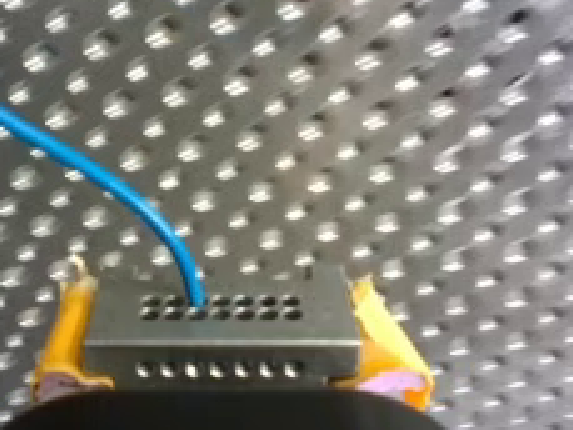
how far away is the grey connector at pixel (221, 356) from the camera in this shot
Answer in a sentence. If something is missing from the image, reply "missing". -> The grey connector at pixel (221, 356) is at a depth of 0.111 meters.
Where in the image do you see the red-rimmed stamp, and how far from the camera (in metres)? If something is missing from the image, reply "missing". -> missing
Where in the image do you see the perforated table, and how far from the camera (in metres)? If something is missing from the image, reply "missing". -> (489, 71), 0.231 meters
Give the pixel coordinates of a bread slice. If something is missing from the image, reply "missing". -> missing
